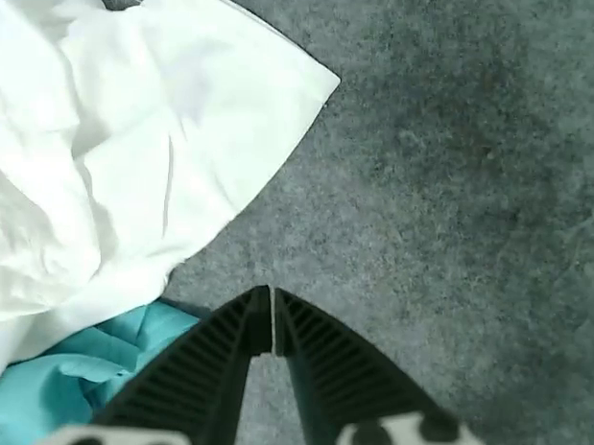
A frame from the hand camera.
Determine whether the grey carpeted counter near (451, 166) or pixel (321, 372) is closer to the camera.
pixel (321, 372)
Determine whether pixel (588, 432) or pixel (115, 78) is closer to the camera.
pixel (115, 78)
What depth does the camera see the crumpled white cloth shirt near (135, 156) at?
23.1 centimeters
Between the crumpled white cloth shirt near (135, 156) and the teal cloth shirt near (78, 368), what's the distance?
10.8 centimeters
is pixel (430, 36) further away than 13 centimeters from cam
yes
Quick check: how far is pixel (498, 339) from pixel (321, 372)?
19.4 centimeters
